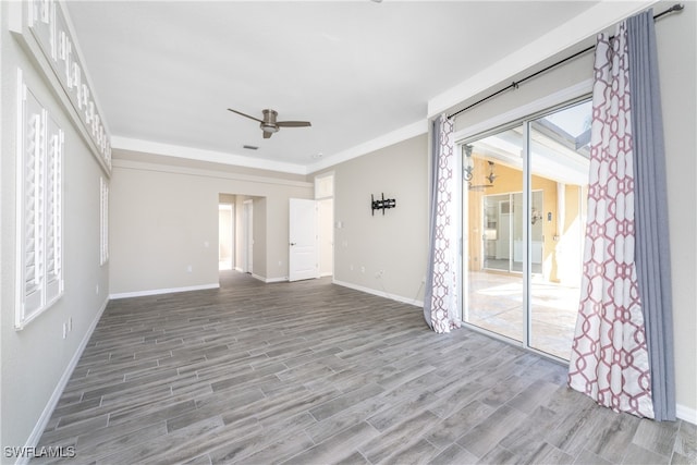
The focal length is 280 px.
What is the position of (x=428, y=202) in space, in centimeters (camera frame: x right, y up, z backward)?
(122, 47, -430)

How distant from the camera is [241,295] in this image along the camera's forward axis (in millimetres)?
5512

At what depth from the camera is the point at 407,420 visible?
75.1 inches

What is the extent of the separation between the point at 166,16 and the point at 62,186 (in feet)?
5.35

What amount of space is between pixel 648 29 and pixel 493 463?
10.0 feet

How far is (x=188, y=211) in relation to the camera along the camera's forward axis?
5938 millimetres

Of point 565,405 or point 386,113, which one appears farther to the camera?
point 386,113

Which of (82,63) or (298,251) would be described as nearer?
(82,63)

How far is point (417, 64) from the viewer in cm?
308

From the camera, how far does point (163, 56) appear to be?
9.47 feet

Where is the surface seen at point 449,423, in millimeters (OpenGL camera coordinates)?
(678, -1282, -1893)

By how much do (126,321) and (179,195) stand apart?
2816 millimetres

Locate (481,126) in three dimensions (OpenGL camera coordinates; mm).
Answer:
(1631, 1291, -3439)

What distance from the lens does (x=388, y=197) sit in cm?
525

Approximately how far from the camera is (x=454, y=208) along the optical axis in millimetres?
3789

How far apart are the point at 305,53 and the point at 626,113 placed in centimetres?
278

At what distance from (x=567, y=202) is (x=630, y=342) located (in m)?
2.42

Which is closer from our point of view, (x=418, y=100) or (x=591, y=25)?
(x=591, y=25)

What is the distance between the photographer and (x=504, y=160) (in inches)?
144

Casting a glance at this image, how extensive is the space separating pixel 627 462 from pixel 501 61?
11.2 feet

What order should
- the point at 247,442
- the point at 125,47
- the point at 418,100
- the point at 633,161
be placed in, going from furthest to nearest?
1. the point at 418,100
2. the point at 125,47
3. the point at 633,161
4. the point at 247,442

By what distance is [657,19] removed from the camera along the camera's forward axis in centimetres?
202

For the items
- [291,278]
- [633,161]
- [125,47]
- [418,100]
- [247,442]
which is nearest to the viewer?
[247,442]
